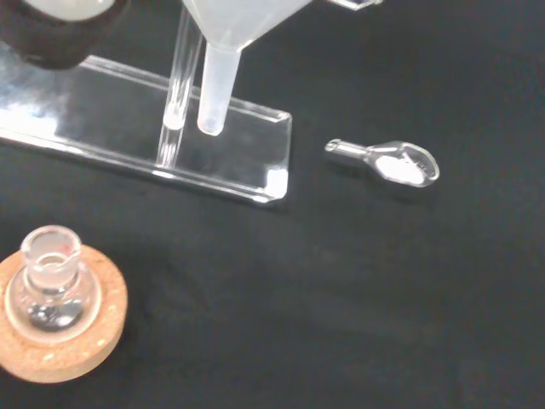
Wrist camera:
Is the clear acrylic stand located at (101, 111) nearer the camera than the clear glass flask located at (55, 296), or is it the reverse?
clear glass flask

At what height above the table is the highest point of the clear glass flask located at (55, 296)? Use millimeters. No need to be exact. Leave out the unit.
88

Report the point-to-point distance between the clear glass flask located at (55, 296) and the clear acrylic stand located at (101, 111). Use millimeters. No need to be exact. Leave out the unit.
186

